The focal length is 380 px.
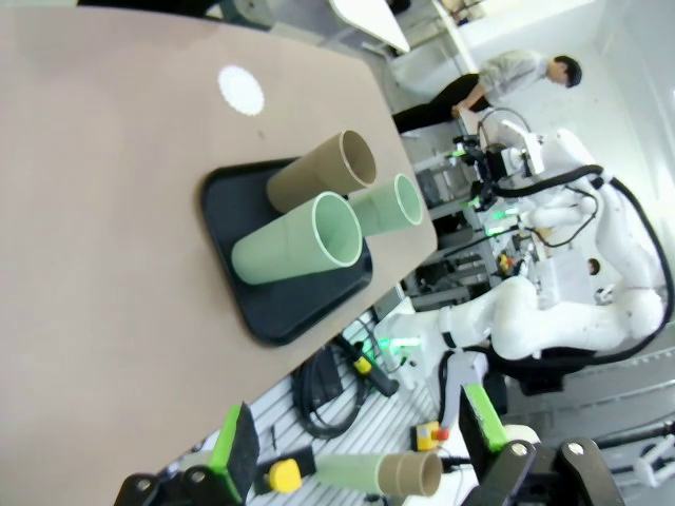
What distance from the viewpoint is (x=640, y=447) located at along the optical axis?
2.022 metres

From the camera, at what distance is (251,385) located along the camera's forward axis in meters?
0.474

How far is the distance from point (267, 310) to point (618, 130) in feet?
14.020

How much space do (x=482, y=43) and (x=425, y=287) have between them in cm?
243.4

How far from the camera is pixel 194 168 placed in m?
0.484

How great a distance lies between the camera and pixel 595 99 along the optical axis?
10.551 ft

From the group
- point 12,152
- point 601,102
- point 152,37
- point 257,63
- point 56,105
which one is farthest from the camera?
point 601,102

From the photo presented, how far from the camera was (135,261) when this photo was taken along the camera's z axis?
391 mm

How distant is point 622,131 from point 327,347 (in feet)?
13.463

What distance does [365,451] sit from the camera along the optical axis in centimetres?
83.7

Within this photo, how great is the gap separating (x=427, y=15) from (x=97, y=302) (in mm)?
4011

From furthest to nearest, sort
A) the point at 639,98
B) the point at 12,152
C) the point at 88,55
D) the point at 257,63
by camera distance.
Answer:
the point at 639,98 → the point at 257,63 → the point at 88,55 → the point at 12,152

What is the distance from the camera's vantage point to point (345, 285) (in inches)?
26.95

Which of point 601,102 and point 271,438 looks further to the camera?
point 601,102

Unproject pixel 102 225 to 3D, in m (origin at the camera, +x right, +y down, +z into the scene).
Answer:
(-0.257, -0.038, 0.366)

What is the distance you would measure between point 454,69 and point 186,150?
3581mm

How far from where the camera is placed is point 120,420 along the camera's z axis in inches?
12.91

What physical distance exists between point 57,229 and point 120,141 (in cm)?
13.8

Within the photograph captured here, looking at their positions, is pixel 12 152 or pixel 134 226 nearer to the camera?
pixel 12 152

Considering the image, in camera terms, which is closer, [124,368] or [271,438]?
[124,368]

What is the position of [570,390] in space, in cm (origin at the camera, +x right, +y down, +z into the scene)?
(233.8, 131.8, 321.8)

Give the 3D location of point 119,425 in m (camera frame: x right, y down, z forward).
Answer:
(-0.223, 0.170, 0.325)

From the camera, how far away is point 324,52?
2.811 feet
